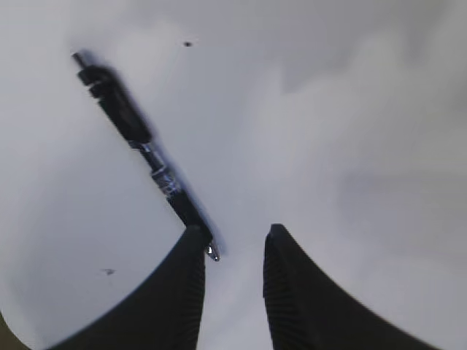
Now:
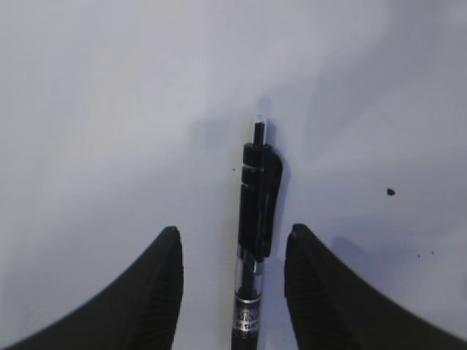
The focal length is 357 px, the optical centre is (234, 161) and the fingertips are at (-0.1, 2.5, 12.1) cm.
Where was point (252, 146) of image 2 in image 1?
[81, 71]
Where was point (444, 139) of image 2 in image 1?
out of view
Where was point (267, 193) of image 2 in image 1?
[114, 94]
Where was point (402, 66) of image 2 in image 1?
out of view
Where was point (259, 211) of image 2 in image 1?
[118, 110]
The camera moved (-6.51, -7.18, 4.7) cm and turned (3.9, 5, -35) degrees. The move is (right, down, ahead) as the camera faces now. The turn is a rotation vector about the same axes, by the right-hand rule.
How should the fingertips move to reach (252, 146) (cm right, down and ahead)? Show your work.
Match in image 1: (81, 71)
Lens distortion: small
Corrected for the turn = (81, 71) rotated by (-3.9, -5, 35) degrees = (123, 12)
Parallax in y = 12 - 146 = -134 px
Pixels from centre = 12 - 161 = -149 px
Depth = (focal length * move down - pixels from centre * move ahead) / parallax = (357 * (-7.18) - (-149) * 4.7) / (-134) = (-2563.26 - (-700.3)) / (-134) = -1862.96 / (-134) = 13.9 cm
Right of the camera = (x - centre x) * depth / focal length = (252 - 234) * 13.9 / 357 = 0.7 cm
Down from the camera = (y - centre y) * depth / focal length = (146 - 161) * 13.9 / 357 = -0.6 cm
Offset = (right, down, depth) - fingertips = (0.7, -0.6, 13.9) - (-0.1, 2.5, 12.1) = (0.8, -3.1, 1.8) cm
Between the fingers? no
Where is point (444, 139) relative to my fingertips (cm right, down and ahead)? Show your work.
Match in image 1: out of view, so can't triangulate
Estimated depth: about 13.7 cm
Right of the camera = (x - centre x) * depth / focal length = (444 - 234) * 13.7 / 357 = 8.1 cm
Down from the camera = (y - centre y) * depth / focal length = (139 - 161) * 13.7 / 357 = -0.8 cm
Offset = (right, down, depth) - fingertips = (8.1, -0.8, 13.7) - (-0.1, 2.5, 12.1) = (8.2, -3.3, 1.6) cm
Between the fingers? no
